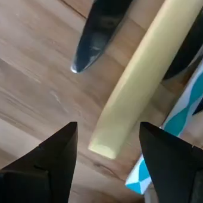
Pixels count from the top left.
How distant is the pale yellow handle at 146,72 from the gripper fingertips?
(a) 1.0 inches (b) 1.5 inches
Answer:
b
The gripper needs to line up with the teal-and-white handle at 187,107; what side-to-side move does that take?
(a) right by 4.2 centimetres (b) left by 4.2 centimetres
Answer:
a
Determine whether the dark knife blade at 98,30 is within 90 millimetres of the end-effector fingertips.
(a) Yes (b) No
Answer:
a
